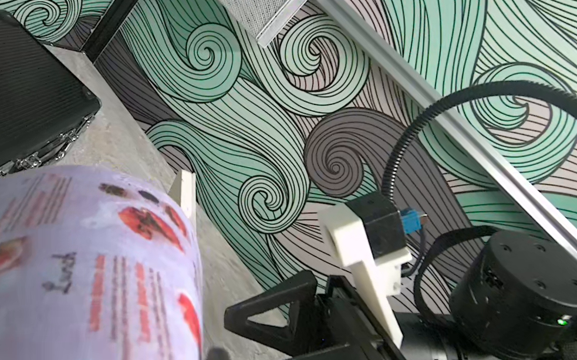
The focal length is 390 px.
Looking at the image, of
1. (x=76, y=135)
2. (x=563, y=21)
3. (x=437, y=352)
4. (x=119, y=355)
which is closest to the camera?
(x=119, y=355)

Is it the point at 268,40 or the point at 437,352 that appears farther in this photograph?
the point at 268,40

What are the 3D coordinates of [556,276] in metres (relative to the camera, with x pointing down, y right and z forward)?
(0.054, 0.162, 0.302)

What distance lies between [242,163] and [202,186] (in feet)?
0.313

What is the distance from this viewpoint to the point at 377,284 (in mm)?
287

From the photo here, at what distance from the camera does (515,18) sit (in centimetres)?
66.0

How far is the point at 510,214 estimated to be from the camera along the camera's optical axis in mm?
705

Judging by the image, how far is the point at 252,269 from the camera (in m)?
0.798

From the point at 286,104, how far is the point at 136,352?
0.692 m

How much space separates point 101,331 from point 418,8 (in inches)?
28.32

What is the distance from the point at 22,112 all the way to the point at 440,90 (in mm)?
621

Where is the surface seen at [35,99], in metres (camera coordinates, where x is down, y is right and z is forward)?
(-0.091, -0.311, 0.428)

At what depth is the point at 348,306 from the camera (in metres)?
0.320

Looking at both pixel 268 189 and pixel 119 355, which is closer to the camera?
pixel 119 355

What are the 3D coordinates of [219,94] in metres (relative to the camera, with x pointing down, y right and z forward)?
(-0.158, -0.138, 0.762)

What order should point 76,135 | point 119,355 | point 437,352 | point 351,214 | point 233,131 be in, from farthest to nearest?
point 233,131, point 76,135, point 437,352, point 351,214, point 119,355

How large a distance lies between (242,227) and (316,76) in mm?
304

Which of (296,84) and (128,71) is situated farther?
(128,71)

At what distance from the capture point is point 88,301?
7.3 cm

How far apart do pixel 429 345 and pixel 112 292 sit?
286mm

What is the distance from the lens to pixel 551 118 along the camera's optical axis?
0.670 m

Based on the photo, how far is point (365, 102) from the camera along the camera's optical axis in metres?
0.718

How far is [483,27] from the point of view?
67.1 centimetres
